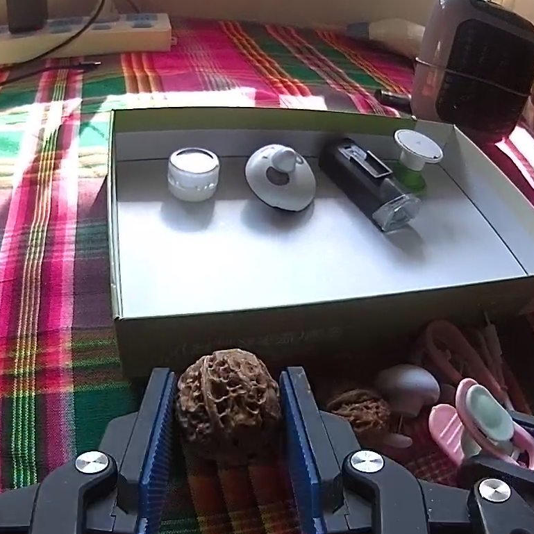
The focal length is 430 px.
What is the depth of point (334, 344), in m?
0.161
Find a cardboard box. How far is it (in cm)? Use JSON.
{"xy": [228, 271], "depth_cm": 19.5}
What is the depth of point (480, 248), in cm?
23.1
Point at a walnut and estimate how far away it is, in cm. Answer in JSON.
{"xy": [228, 399], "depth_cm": 10.4}
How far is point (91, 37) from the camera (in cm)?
36.1
